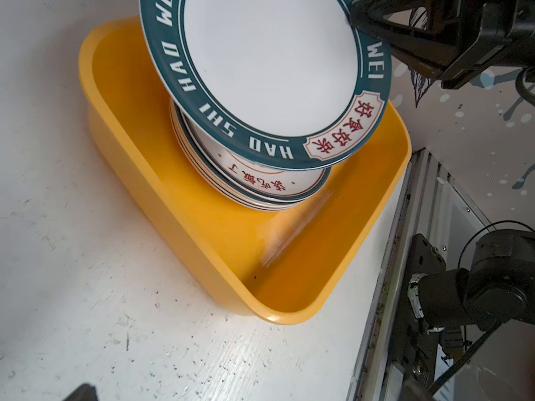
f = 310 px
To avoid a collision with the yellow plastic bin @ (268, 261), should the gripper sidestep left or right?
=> left
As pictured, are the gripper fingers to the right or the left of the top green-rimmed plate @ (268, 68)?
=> left
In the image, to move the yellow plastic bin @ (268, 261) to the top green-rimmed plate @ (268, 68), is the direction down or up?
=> up
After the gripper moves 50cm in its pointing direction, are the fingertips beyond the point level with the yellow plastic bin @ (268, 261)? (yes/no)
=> Yes.
